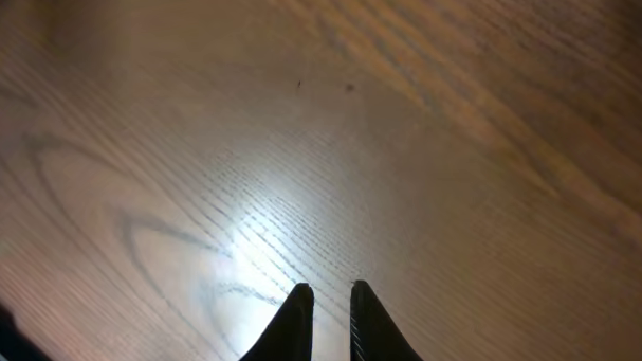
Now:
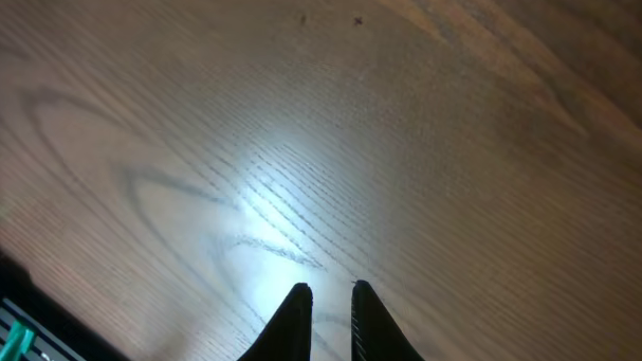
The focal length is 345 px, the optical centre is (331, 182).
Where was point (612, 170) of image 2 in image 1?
[582, 230]
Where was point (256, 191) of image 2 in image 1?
[249, 240]
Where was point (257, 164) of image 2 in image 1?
[251, 215]
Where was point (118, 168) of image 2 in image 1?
[116, 214]
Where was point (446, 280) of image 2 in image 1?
[432, 331]
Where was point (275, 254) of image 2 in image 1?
[265, 302]
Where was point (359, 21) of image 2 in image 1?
[350, 88]
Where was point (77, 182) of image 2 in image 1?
[74, 226]
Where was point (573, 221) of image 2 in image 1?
[549, 276]
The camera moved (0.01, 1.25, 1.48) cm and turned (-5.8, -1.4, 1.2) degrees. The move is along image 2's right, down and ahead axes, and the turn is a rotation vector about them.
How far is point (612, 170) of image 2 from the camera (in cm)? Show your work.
In image 1: (582, 230)
Lens distortion: small
With the camera's turn undone = (582, 230) rotated by (5.8, 1.4, -1.2) degrees = (594, 190)
Parallax in y = 190 - 170 = 20 px
Pixels from centre = 190 - 182 = 8 px
Depth = (focal length * move down - pixels from centre * move ahead) / parallax = (345 * 1.25 - 8 * 1.48) / 20 = (431.25 - 11.84) / 20 = 419.41 / 20 = 21.0 cm
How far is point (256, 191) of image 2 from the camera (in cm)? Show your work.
In image 1: (249, 240)
Lens distortion: small
With the camera's turn undone = (249, 240) rotated by (5.8, 1.4, -1.2) degrees = (260, 206)
Parallax in y = 206 - 191 = 15 px
Pixels from centre = 206 - 182 = 24 px
Depth = (focal length * move down - pixels from centre * move ahead) / parallax = (345 * 1.25 - 24 * 1.48) / 15 = (431.25 - 35.52) / 15 = 395.73 / 15 = 26.4 cm
